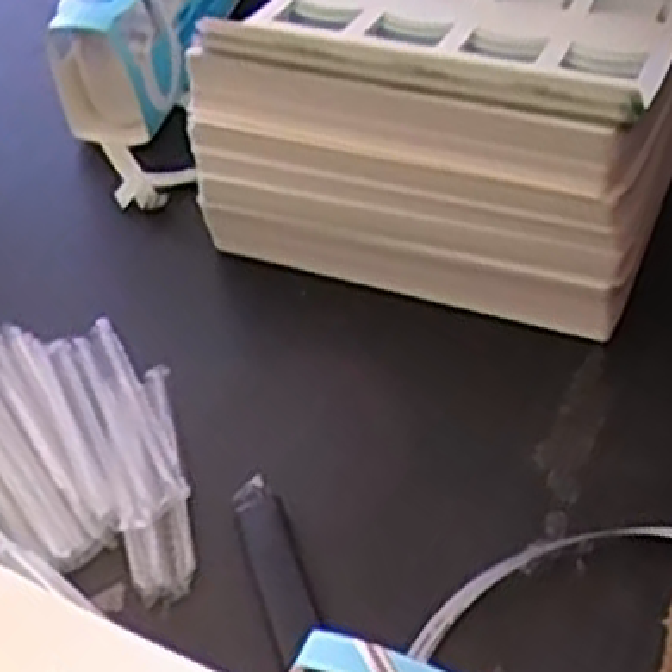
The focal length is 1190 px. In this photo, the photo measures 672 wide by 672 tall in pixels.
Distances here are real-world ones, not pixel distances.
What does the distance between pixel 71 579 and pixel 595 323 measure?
0.318 metres

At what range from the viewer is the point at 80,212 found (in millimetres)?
821

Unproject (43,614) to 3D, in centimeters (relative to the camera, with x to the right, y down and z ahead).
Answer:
(-11.0, 10.5, 47.1)

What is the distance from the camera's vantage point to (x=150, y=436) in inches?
25.78

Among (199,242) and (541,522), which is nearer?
(541,522)

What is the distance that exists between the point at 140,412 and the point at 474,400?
185 millimetres

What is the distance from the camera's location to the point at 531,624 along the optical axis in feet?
1.876

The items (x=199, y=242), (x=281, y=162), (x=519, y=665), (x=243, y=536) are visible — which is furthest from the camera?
(x=199, y=242)

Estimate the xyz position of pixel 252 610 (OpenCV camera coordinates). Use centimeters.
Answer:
(-4.0, 13.4, 59.7)

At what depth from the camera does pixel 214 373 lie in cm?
71.6

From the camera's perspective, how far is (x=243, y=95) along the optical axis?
2.264 ft

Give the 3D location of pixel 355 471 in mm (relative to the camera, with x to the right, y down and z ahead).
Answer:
(11, 72, 642)

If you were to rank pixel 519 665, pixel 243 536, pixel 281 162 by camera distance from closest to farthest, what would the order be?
pixel 519 665, pixel 243 536, pixel 281 162

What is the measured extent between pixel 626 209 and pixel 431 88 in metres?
0.127

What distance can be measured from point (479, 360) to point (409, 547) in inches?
5.16

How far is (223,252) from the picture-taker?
770 millimetres

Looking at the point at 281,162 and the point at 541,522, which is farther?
the point at 281,162

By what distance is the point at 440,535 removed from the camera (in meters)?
0.617

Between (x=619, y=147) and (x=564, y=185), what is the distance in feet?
0.121

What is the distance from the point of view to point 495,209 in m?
0.654

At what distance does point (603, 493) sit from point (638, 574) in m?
0.051

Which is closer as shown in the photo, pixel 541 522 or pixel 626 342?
pixel 541 522

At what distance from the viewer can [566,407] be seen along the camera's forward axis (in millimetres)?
658
